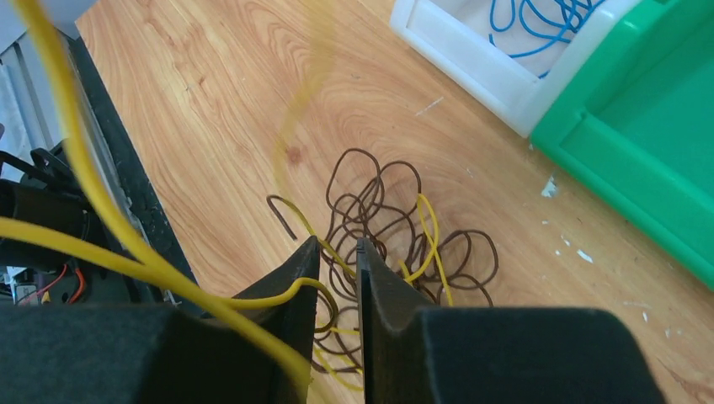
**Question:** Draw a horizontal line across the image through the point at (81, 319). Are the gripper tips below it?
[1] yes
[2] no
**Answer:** 2

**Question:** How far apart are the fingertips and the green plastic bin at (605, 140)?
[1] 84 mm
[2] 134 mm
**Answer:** 2

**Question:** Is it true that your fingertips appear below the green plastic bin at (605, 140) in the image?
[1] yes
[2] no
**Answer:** 1

